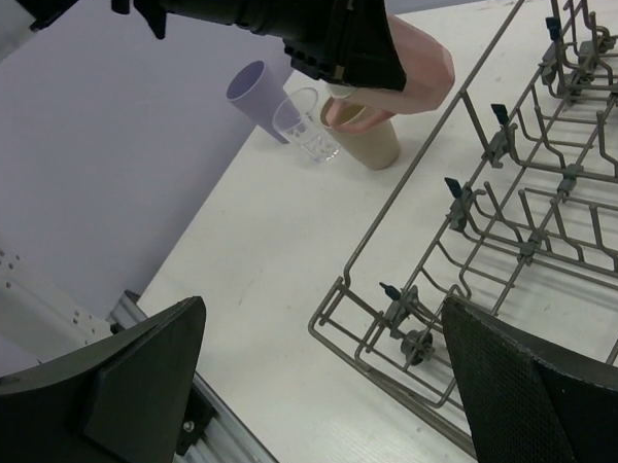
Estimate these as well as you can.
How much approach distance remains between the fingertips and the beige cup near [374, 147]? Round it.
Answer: Approximately 35 cm
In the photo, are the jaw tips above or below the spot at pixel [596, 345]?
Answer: Above
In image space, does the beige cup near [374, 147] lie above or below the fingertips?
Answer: Above
